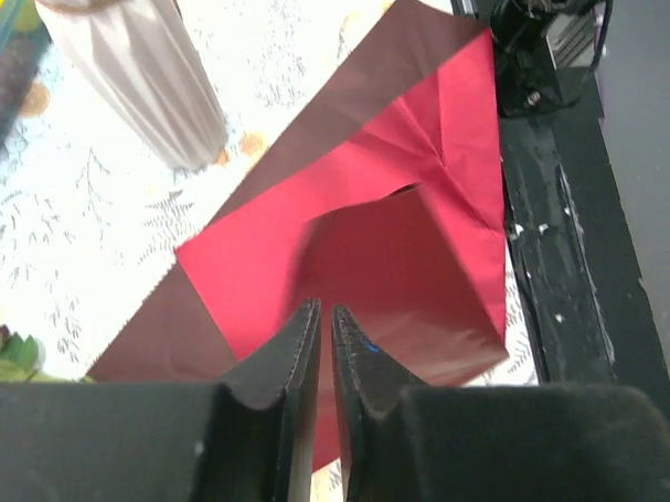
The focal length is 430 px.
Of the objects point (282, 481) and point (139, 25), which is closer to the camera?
point (282, 481)

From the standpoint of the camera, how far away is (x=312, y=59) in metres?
0.475

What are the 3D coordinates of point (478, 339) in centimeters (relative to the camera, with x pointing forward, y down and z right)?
(42.5, 8.7, 14.1)

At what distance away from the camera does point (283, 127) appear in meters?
0.459

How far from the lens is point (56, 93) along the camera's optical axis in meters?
0.456

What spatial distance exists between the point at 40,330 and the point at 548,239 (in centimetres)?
51.7

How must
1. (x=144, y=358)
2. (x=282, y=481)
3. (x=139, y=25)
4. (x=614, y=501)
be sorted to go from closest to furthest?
(x=614, y=501) < (x=282, y=481) < (x=139, y=25) < (x=144, y=358)

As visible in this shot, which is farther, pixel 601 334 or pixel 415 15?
pixel 415 15

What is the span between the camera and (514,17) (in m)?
0.430

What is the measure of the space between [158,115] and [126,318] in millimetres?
201

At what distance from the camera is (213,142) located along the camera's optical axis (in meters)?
0.423

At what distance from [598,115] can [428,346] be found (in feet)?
1.048

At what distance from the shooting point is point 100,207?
1.429 feet

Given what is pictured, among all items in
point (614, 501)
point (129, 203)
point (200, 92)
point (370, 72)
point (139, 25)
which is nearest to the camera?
point (614, 501)

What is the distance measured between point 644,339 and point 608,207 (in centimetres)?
13.8

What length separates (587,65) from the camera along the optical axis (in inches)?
19.25

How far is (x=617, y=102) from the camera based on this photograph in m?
0.483

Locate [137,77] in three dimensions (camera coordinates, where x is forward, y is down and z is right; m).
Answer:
(0.287, -0.115, -0.132)

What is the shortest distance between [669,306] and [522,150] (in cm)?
21.8

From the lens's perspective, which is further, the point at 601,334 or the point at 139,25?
the point at 601,334

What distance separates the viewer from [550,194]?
0.459 metres

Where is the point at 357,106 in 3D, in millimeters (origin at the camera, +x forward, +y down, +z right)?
(466, -155, 24)

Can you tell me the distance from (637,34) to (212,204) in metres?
0.516
